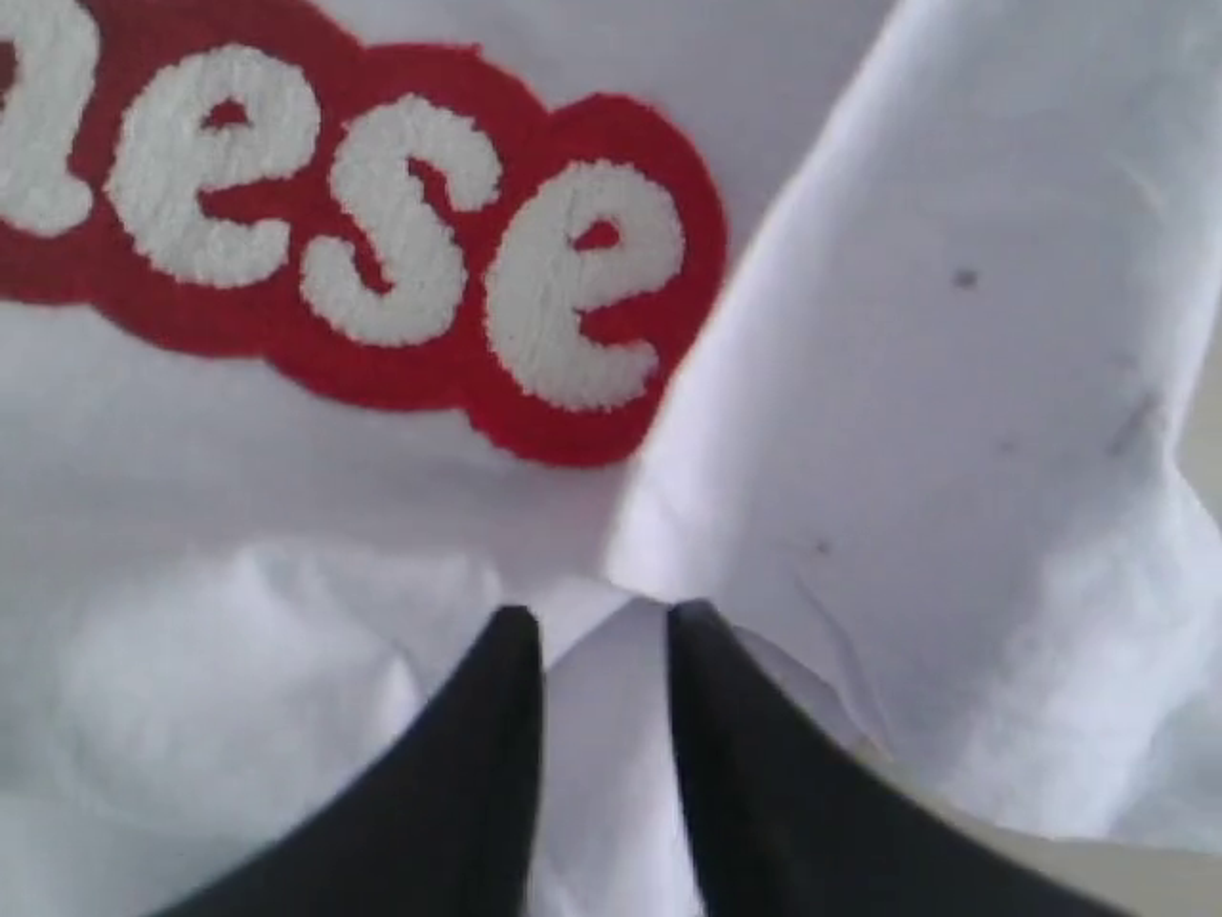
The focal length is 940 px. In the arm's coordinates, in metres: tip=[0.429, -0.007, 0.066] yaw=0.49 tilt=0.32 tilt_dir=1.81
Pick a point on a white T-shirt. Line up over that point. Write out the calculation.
White T-shirt: at (363, 272)
Spot straight below the gripper: (573, 564)
Offset right in the image ≈ -0.041 m
Offset up in the image ≈ 0.055 m
Image right, in the arm's axes = (cos(yaw), sin(yaw)) = (cos(0.49), sin(0.49)) = (0.882, 0.471)
Image up, in the arm's axes = (-sin(yaw), cos(yaw)) = (-0.471, 0.882)
Move = offset right × image right + offset up × image up = -0.041 × (0.882, 0.471) + 0.055 × (-0.471, 0.882) = (-0.062, 0.029) m
New position = tip + move = (0.429, -0.007) + (-0.062, 0.029) = (0.367, 0.022) m
Distance to move = √((-0.062)² + 0.029²) = 0.068 m
Lined up already (within 0.02 m)? 0.068 ≥ 0.02, so no
